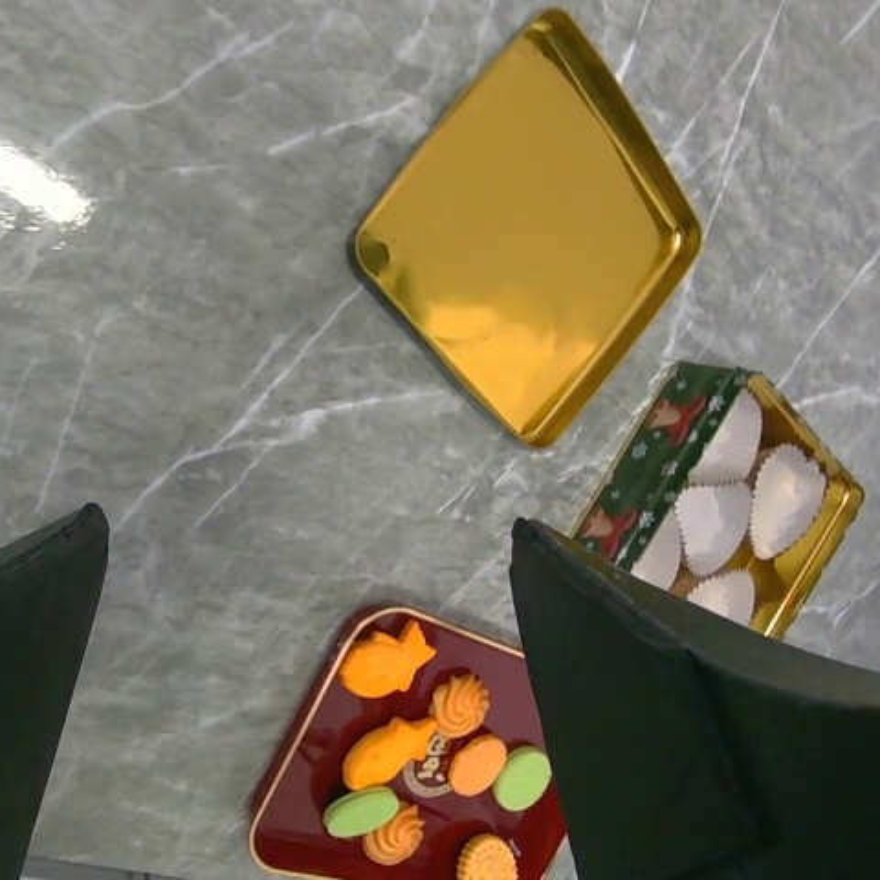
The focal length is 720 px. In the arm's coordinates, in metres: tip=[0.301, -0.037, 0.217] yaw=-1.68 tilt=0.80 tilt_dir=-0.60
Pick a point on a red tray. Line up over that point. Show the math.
Red tray: pixel (290, 844)
Spot straight below the gripper: (133, 402)
Error right in the picture ≈ 0.076 m
Error up in the picture ≈ -0.266 m
Picture right, in the arm's axes = (cos(yaw), sin(yaw)) = (cos(-1.68), sin(-1.68)) = (-0.109, -0.994)
Picture up, in the arm's axes = (-sin(yaw), cos(yaw)) = (0.994, -0.109)
Move = error right × picture right + error up × picture up = 0.076 × (-0.109, -0.994) + (-0.266) × (0.994, -0.109) = (-0.273, -0.047) m
New position = tip + move = (0.301, -0.037) + (-0.273, -0.047) = (0.028, -0.084) m
Length of the move = √((-0.273)² + (-0.047)²) = 0.277 m
Already lined up (within 0.02 m)? 0.277 ≥ 0.02, so no
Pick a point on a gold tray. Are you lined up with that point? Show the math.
Gold tray: pixel (534, 233)
Spot straight below the gripper: (133, 402)
Error right in the picture ≈ 0.220 m
Error up in the picture ≈ 0.084 m
Picture right, in the arm's axes = (cos(yaw), sin(yaw)) = (cos(-1.68), sin(-1.68)) = (-0.109, -0.994)
Picture up, in the arm's axes = (-sin(yaw), cos(yaw)) = (0.994, -0.109)
Move = error right × picture right + error up × picture up = 0.220 × (-0.109, -0.994) + 0.084 × (0.994, -0.109) = (0.060, -0.228) m
New position = tip + move = (0.301, -0.037) + (0.060, -0.228) = (0.361, -0.265) m
Length of the move = √(0.060² + (-0.228)²) = 0.236 m
Lined up (within 0.02 m)? 0.236 ≥ 0.02, so no
